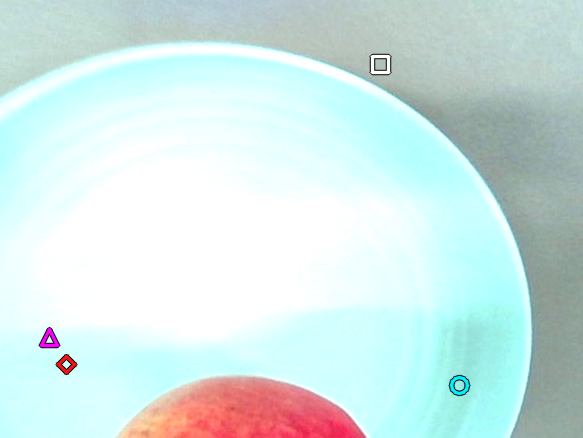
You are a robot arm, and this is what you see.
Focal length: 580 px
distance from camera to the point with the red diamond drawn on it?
The depth is 206 mm.
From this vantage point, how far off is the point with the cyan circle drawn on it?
It's roughly 217 mm from the lens.
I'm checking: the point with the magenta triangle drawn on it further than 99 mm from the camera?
Yes.
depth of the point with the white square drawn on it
Maybe 201 mm.
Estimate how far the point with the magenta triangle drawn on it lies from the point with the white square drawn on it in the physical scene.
About 151 mm.
